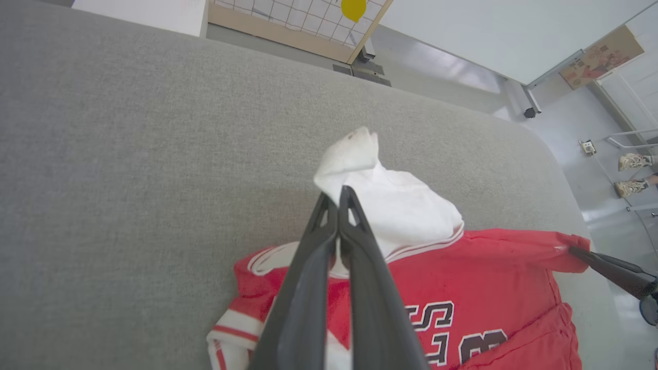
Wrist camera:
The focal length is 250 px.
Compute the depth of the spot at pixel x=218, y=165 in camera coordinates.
Roughly 8.2 in

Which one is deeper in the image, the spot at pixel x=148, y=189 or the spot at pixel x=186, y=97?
The spot at pixel x=186, y=97

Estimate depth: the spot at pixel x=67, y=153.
Roughly 6.6 in

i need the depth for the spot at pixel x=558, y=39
Roughly 44.2 in

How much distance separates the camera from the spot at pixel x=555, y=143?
Roughly 59.7 in

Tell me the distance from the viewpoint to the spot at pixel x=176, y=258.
Roughly 6.7 in

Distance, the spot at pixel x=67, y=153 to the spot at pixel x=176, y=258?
Roughly 4.2 in

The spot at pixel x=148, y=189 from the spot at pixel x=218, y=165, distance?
Roughly 2.1 in

